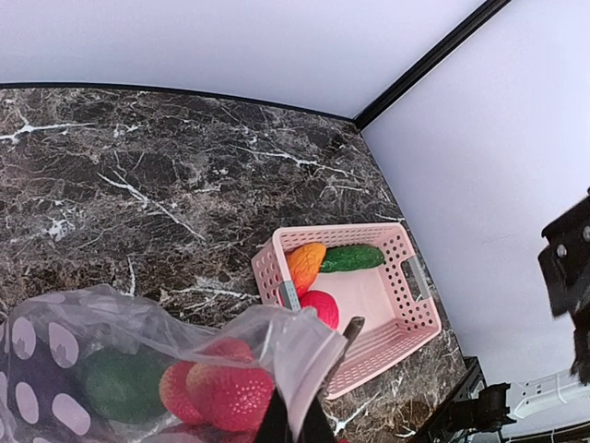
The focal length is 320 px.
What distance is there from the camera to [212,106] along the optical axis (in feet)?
1.765

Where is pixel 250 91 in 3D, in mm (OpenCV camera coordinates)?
(-77, -273, 620)

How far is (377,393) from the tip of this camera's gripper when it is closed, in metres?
0.443

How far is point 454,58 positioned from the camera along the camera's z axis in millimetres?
653

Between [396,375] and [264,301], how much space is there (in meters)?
0.288

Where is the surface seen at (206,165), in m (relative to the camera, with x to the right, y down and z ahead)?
(-0.124, -0.087, 0.469)

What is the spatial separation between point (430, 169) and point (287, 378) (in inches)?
30.77

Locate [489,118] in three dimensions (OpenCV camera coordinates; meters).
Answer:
(0.476, -0.245, 0.611)

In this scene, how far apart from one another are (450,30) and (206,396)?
2.841 ft

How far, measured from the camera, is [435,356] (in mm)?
574

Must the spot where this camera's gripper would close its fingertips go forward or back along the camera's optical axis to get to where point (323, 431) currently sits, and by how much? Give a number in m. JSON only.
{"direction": "back", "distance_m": 0.030}

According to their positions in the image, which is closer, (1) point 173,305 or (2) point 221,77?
(1) point 173,305

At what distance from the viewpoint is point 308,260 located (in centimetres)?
42.5

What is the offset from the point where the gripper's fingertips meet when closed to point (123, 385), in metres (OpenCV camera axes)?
(-0.158, 0.101, 0.154)

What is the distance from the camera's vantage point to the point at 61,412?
7.99 inches

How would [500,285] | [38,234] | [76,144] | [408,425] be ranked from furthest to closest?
[500,285], [408,425], [76,144], [38,234]

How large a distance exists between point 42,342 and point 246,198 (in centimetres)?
34.7

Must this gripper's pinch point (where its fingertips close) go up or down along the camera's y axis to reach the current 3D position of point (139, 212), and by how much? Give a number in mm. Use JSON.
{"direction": "up", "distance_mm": 67}

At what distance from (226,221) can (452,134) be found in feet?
1.954

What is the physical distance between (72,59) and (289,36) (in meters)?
0.382

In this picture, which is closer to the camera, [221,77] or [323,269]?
[323,269]

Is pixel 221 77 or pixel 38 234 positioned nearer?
pixel 38 234

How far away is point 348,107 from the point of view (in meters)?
0.806

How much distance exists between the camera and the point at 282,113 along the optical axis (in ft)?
2.140

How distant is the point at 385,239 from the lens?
22.18 inches

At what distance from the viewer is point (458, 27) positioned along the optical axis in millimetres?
602

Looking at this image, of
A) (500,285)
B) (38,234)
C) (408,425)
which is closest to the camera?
(38,234)
